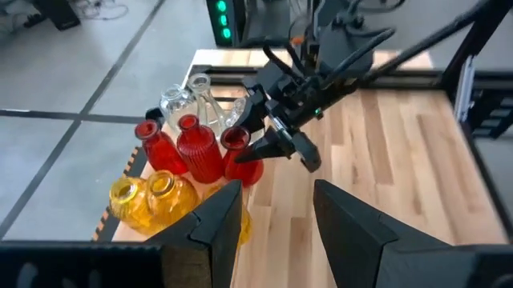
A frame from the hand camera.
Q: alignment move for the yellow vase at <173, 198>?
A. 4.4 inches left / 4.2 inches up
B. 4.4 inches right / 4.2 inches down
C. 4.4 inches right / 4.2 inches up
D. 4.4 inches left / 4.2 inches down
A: D. 4.4 inches left / 4.2 inches down
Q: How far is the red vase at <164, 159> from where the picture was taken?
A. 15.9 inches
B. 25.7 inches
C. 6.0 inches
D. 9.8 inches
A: A. 15.9 inches
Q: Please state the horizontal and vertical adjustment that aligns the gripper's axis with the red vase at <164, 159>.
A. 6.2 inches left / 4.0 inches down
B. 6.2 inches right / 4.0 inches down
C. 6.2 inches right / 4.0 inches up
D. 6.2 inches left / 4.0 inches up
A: A. 6.2 inches left / 4.0 inches down
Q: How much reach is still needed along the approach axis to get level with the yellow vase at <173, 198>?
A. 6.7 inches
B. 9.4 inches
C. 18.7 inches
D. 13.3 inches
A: A. 6.7 inches
